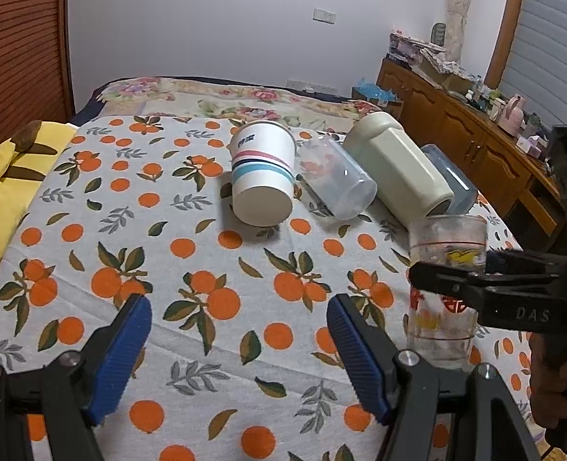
The depth of the surface at (171,58) is 1.722 metres.
distance from the surface at (374,69) to the surface at (430,49) is roughly 0.563 metres
The depth of the surface at (109,450) is 0.109 metres.
The surface at (125,137) has a depth from the camera of 0.319 metres.
